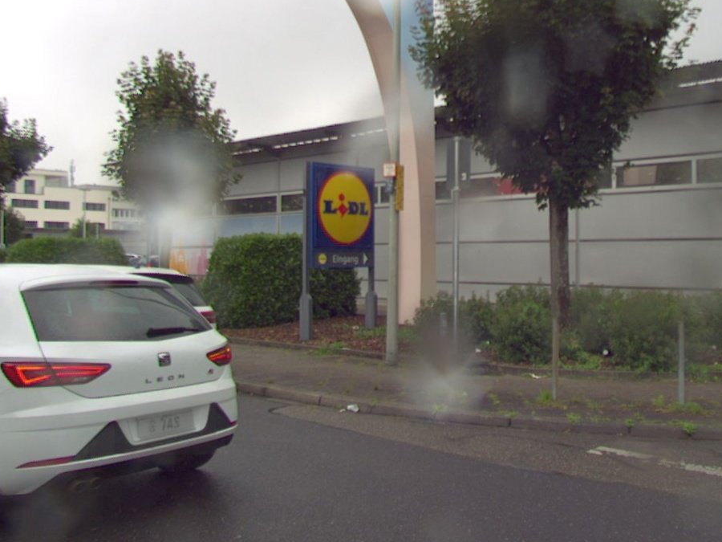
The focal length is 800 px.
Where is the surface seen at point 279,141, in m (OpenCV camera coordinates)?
(-2.42, -3.81, 24.52)

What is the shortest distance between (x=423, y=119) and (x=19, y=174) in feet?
65.2

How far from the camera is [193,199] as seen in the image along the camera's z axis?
20486mm

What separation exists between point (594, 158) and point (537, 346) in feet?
9.73

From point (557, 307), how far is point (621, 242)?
484 centimetres

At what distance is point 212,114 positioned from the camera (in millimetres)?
20216

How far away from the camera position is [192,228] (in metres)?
30.0

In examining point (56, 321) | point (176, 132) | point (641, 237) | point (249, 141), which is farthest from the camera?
point (249, 141)

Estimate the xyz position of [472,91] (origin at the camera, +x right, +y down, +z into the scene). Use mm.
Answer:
(1584, -2443, 11076)

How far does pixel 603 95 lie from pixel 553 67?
3.68 ft

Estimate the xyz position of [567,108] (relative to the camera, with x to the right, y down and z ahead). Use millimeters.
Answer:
(2977, -2260, 11215)

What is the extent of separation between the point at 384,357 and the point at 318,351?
59.2 inches

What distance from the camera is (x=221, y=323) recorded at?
206 inches

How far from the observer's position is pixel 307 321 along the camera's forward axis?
13.6 m

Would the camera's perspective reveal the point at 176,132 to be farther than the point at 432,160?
Yes

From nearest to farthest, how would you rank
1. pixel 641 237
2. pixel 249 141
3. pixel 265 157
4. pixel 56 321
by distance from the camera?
1. pixel 56 321
2. pixel 641 237
3. pixel 249 141
4. pixel 265 157

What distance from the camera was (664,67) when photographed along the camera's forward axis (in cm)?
1170

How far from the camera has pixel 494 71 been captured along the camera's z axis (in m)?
10.6

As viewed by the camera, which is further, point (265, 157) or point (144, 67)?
point (265, 157)

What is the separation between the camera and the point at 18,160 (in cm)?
2903

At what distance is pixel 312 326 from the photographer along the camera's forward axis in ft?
44.6

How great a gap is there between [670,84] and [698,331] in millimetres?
4324

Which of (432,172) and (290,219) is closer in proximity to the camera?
(432,172)
